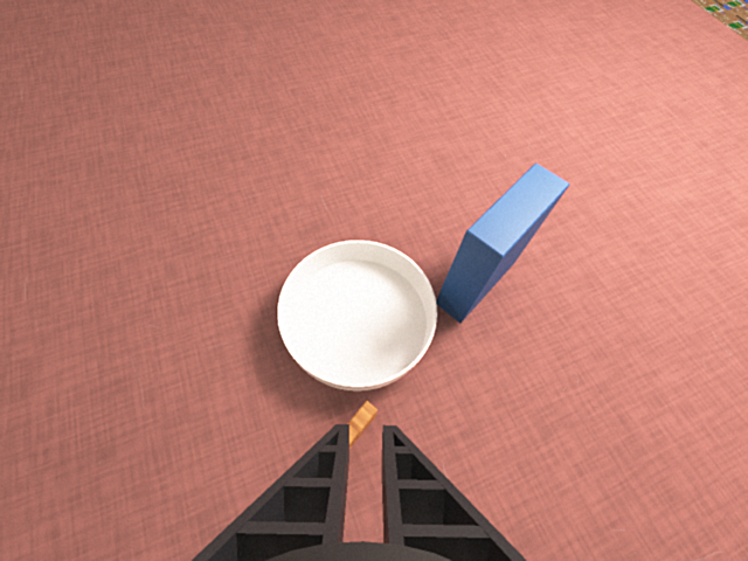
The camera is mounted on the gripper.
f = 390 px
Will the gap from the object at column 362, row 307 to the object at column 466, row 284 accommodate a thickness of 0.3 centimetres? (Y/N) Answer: Y
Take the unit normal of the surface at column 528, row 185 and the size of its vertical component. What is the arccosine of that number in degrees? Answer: roughly 0 deg
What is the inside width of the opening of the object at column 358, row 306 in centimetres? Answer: roughly 11.2 centimetres
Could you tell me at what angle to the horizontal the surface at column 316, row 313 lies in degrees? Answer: roughly 0 deg
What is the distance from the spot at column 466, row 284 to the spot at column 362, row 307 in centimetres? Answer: roughly 8.6 centimetres
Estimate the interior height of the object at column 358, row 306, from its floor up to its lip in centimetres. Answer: roughly 2.4 centimetres
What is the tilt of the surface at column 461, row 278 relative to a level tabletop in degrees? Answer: roughly 90 deg
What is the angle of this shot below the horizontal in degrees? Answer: roughly 62 deg
